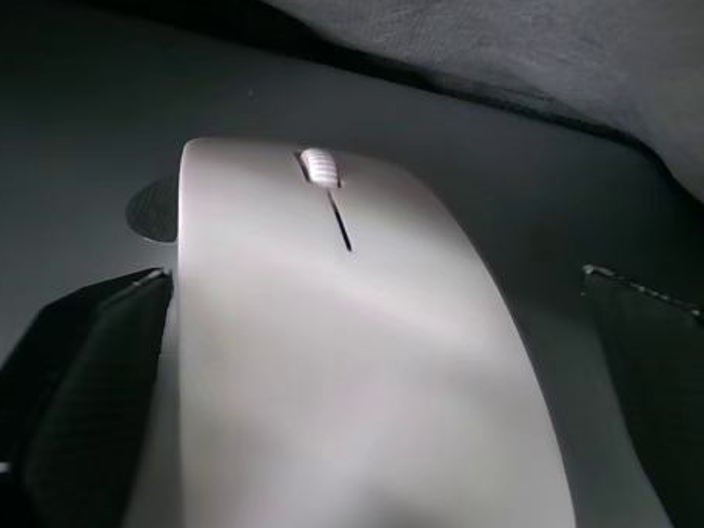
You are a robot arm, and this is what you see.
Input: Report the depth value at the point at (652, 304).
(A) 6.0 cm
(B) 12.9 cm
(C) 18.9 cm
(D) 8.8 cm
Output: D
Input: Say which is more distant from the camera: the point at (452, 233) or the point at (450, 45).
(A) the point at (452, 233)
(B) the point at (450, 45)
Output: B
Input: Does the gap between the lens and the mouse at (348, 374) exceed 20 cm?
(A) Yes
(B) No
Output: B
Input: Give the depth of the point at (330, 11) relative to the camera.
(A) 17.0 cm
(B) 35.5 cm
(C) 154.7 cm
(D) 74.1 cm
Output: A
